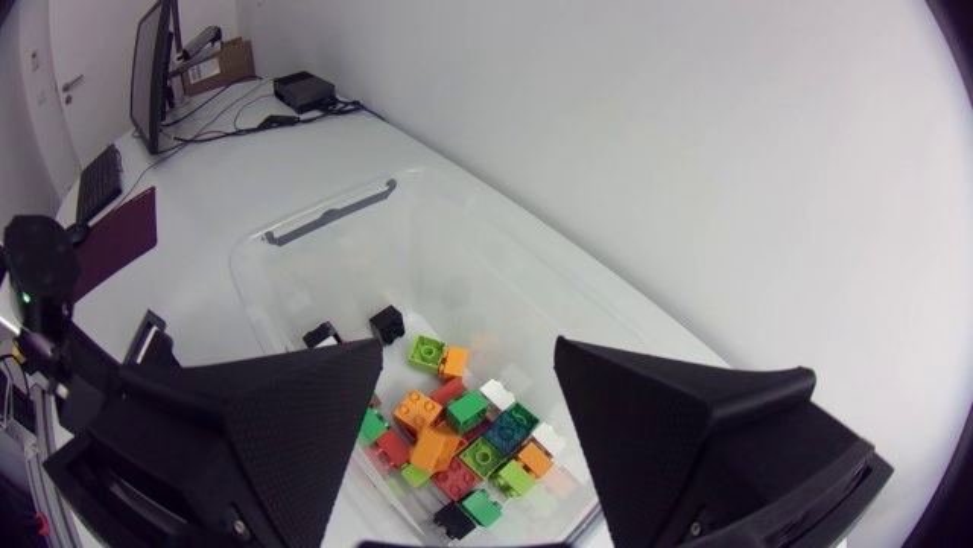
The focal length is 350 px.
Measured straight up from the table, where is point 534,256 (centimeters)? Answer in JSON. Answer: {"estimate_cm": 17.2}
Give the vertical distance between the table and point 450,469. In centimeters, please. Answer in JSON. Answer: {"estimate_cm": 2.4}
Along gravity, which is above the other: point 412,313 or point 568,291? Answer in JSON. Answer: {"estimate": "point 568,291"}
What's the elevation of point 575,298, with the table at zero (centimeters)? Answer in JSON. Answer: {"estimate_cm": 16.7}
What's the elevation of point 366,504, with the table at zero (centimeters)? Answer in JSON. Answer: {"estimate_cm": 17.7}
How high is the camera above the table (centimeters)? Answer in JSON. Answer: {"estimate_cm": 33.8}
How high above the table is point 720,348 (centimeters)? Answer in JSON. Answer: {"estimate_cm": 0.0}
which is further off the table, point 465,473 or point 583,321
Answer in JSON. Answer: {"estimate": "point 583,321"}
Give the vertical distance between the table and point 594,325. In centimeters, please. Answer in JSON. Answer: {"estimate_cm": 16.0}
